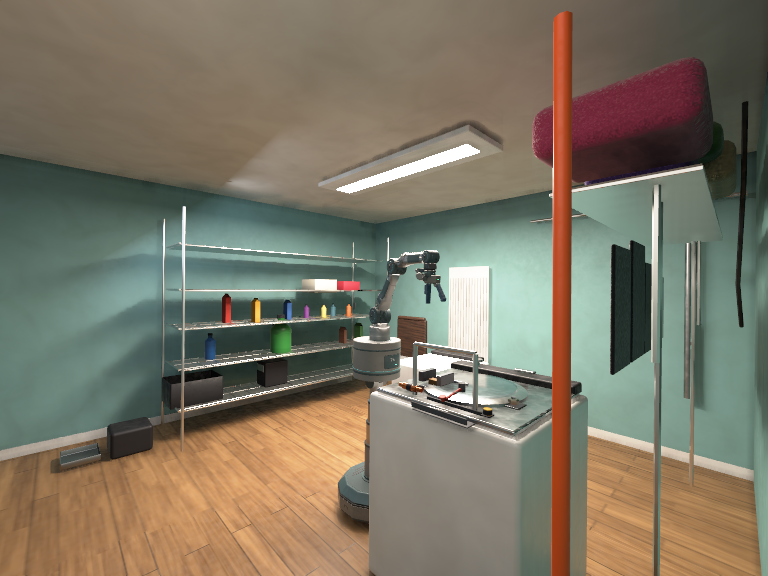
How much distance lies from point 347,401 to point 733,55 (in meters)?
4.57

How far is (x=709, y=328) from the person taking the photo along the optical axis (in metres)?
2.97

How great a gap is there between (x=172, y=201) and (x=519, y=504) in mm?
4330

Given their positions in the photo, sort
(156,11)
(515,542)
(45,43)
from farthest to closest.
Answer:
(45,43) → (156,11) → (515,542)

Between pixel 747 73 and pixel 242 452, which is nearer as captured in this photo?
pixel 747 73

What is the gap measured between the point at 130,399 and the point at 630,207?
15.196ft

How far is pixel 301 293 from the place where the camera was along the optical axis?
199.33 inches

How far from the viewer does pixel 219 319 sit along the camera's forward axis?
4.26 meters

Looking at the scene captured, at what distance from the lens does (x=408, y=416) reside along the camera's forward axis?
1655 mm

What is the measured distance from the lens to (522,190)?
12.983ft

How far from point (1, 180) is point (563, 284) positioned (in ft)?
14.71

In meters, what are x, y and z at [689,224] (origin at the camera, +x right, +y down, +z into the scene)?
(1.697, -0.353, 1.890)

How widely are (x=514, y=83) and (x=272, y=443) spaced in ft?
11.71

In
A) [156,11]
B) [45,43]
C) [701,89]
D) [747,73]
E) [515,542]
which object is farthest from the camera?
[747,73]

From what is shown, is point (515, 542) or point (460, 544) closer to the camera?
point (515, 542)

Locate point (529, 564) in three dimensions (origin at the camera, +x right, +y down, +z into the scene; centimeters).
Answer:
(56.5, 107.3, 132.1)

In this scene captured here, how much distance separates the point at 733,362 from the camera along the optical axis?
2.87 meters

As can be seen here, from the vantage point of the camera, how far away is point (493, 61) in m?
1.72

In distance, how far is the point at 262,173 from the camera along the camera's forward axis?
3.45 meters

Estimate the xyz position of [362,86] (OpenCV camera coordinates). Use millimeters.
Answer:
(-123, -1149, 1941)

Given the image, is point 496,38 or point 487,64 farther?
point 487,64

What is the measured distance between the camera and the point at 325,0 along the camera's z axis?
136.2 cm

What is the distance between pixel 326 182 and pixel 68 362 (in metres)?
3.07
